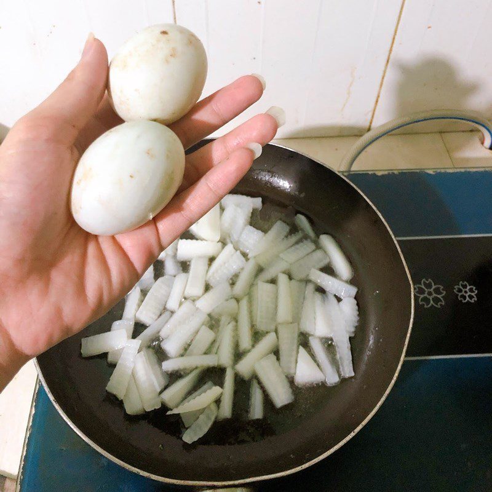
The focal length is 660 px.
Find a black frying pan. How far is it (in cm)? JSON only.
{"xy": [311, 406], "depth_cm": 41.4}
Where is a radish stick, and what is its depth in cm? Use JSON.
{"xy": [123, 369], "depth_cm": 41.3}
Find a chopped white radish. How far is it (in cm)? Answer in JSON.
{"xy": [340, 337], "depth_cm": 43.7}
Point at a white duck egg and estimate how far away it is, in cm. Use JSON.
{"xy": [126, 177], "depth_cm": 34.3}
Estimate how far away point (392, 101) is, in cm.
56.4
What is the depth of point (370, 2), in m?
0.48
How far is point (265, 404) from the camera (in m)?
0.41
